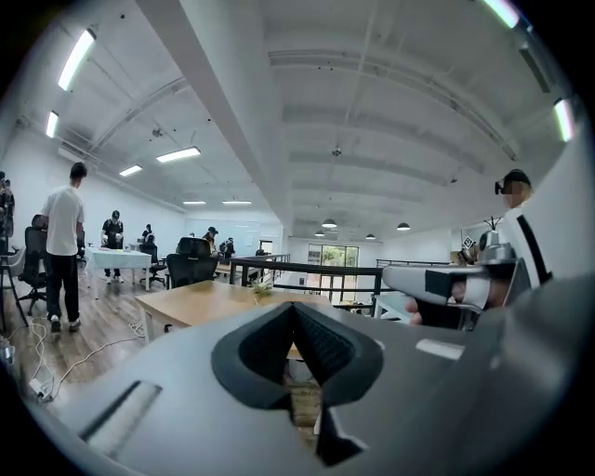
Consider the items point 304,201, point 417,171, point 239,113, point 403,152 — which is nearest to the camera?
point 239,113

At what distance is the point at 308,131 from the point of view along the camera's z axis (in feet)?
9.024

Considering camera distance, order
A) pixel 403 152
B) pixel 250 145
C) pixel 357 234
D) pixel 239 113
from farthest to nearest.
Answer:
pixel 357 234 > pixel 403 152 > pixel 250 145 > pixel 239 113

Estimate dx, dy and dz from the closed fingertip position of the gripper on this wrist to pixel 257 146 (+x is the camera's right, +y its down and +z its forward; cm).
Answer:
(-46.5, -112.3, 137.2)

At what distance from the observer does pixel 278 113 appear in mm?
2066

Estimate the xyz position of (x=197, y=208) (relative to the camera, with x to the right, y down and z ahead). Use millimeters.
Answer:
(-4477, -1242, 5622)

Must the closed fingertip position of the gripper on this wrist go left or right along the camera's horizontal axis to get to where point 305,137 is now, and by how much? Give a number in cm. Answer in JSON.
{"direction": "right", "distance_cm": 22.9}

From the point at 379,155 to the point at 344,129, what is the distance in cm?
143.1

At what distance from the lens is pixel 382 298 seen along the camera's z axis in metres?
1.163

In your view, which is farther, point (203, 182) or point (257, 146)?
point (203, 182)

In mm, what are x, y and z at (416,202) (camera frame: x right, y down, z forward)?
(5297, -1467, 4916)

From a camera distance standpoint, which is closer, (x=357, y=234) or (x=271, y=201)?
(x=271, y=201)

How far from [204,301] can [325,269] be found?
107.3cm

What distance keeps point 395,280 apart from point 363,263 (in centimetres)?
767.4

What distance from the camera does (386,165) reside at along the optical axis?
11.859ft

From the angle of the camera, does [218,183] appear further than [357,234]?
No

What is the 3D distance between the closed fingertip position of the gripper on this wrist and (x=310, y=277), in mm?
8590

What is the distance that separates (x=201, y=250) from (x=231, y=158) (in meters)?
3.487

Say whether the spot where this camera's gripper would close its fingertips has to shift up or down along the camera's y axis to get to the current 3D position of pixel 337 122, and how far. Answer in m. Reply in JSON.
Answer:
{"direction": "up", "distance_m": 2.328}

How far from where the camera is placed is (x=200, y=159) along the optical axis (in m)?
3.444

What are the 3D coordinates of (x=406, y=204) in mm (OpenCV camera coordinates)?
(5162, -1432, 5445)

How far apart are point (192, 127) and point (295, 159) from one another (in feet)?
8.900

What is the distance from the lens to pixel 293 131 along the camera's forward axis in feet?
9.100

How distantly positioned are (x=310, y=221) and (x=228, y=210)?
3979 millimetres

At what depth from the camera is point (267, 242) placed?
601.4 centimetres

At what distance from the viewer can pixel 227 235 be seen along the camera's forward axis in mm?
5726

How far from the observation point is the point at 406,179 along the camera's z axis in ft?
12.899
